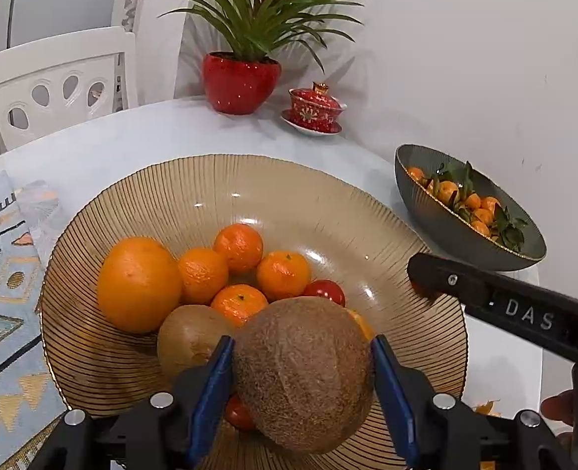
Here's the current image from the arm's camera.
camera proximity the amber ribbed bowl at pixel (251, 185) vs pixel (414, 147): The amber ribbed bowl at pixel (251, 185).
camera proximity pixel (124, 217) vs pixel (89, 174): Pixel (124, 217).
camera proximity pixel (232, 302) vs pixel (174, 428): Pixel (174, 428).
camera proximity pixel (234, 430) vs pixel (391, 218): Pixel (234, 430).
